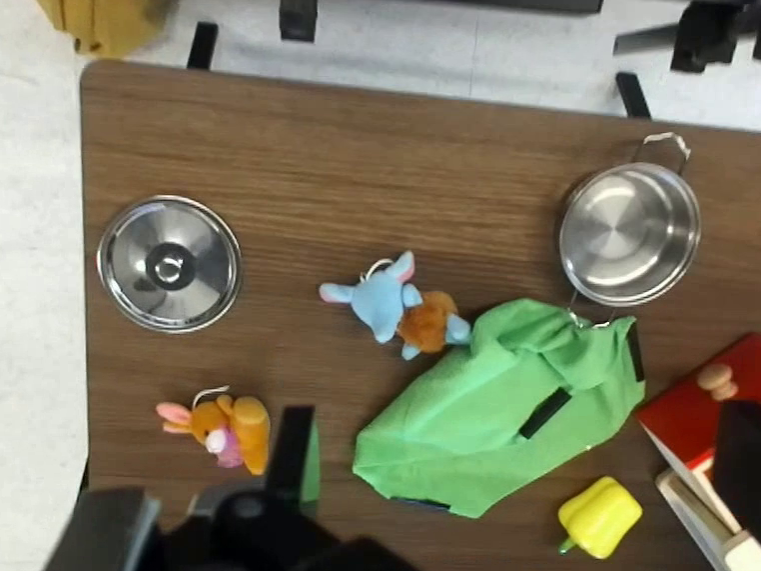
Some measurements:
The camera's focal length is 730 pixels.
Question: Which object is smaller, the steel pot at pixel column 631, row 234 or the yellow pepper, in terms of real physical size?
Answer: The yellow pepper.

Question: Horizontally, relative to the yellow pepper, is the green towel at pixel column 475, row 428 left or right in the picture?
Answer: Left.

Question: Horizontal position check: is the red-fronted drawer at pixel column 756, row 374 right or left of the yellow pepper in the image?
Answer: Right.

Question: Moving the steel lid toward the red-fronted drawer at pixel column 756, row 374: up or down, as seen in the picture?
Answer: Down.

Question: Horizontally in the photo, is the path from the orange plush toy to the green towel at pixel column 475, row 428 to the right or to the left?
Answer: Right.

